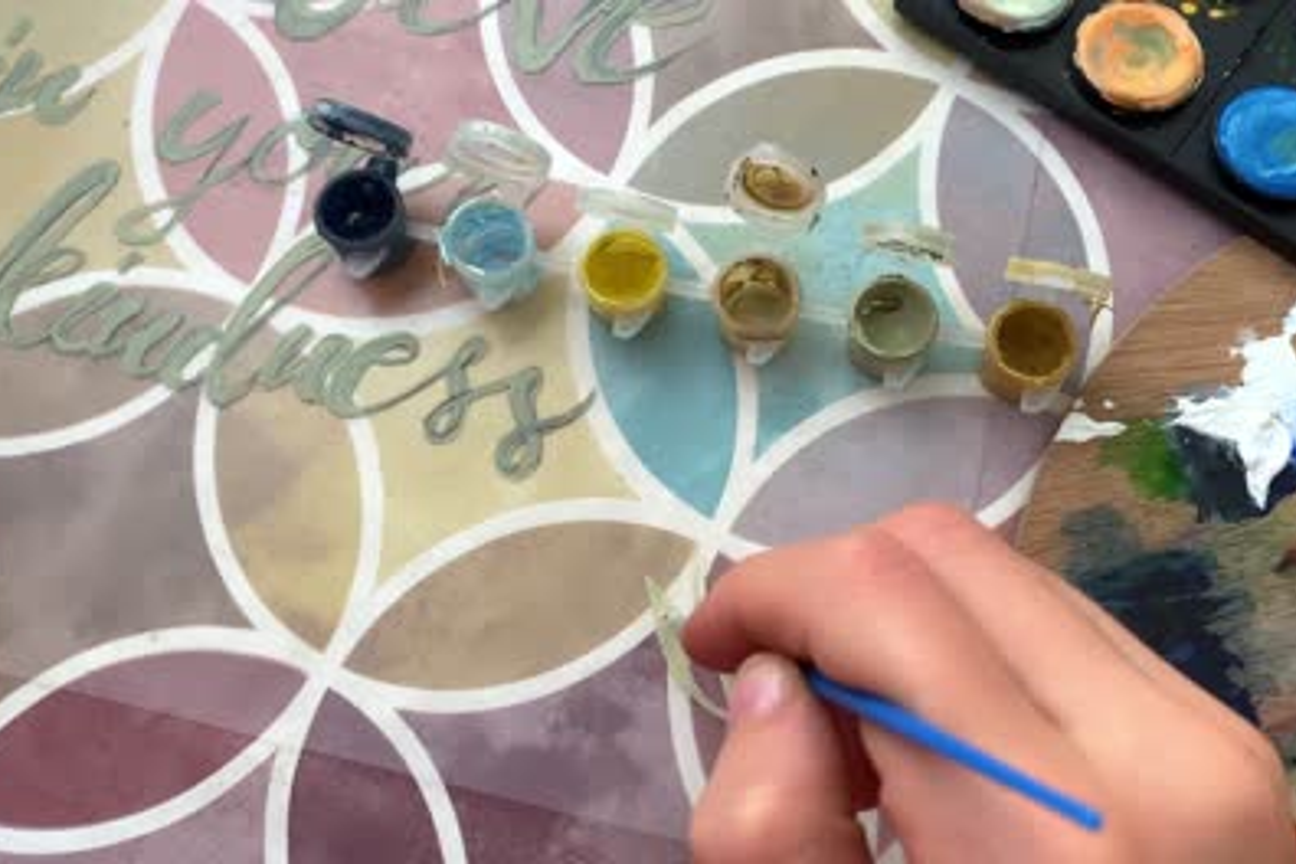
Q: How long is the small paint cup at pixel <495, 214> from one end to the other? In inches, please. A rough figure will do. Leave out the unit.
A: 2
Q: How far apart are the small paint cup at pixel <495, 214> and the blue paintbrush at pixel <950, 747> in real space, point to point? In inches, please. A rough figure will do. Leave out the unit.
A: 9
